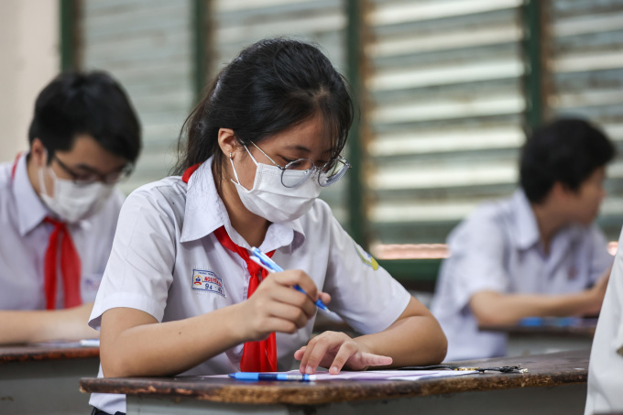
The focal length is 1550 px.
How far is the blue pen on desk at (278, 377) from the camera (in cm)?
240.0
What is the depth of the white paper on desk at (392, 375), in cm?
259.0
